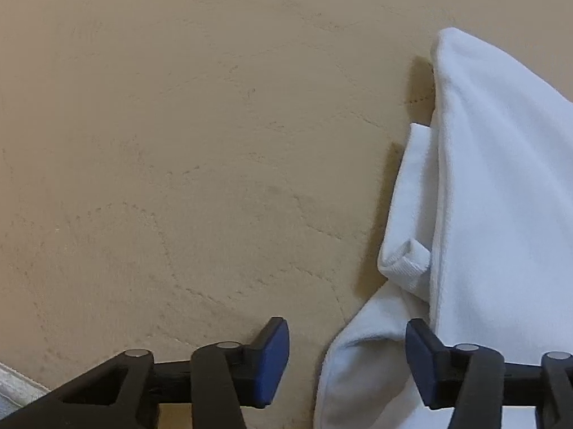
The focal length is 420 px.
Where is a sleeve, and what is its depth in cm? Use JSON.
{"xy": [407, 211], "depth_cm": 20.0}
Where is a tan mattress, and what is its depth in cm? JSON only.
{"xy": [165, 104], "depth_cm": 21.1}
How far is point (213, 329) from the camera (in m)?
0.183
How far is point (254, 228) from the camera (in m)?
0.206
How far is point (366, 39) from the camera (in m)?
0.281
